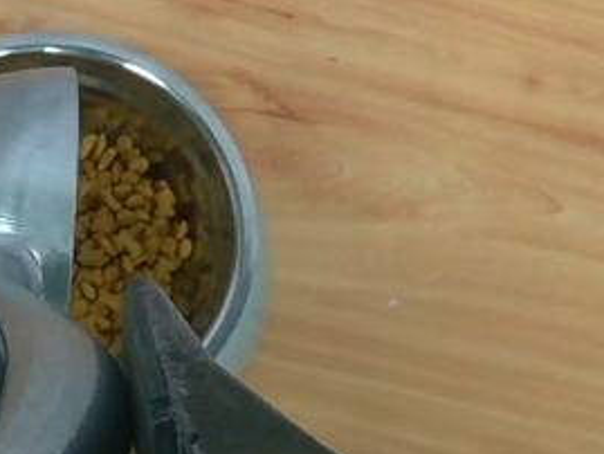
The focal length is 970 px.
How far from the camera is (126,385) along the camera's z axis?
0.401ft

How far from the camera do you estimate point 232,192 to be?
12.66 inches

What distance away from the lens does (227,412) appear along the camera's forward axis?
96 mm

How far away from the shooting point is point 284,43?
1.322 ft

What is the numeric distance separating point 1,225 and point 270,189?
22.2 centimetres

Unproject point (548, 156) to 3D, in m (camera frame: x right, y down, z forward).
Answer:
(0.095, -0.029, 0.423)

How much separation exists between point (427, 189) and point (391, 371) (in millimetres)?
74

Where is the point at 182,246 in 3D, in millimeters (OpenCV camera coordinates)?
(-41, 7, 334)

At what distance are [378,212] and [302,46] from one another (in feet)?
0.244

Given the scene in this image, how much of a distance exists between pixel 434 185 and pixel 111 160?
13.4cm

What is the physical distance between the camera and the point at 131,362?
128 mm

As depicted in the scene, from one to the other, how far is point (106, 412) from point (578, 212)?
333mm

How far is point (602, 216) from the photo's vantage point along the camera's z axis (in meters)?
0.422

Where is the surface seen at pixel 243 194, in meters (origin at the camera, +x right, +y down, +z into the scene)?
(-0.020, -0.011, 0.322)

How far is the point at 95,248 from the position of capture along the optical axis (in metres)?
0.331

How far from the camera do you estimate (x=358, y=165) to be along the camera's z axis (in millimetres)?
399

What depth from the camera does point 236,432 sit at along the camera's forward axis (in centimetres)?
9.1
